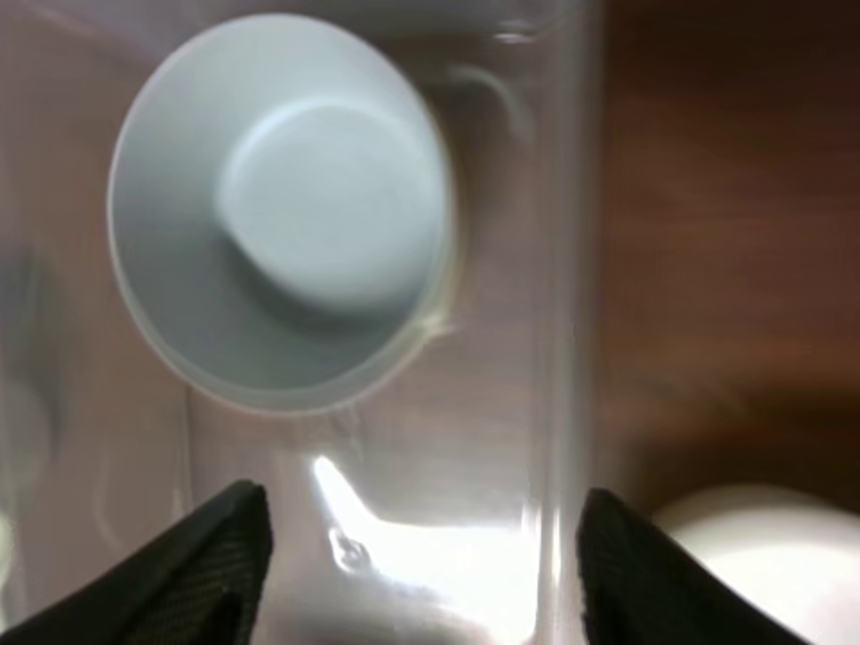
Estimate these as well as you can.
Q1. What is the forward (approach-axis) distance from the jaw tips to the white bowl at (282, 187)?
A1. 135 millimeters

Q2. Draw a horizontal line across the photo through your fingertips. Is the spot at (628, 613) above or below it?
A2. below

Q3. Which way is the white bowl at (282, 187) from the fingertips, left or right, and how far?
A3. left: 49 millimeters

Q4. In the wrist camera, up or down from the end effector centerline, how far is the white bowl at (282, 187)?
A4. up: 28 millimeters

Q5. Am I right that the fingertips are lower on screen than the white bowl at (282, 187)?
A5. yes

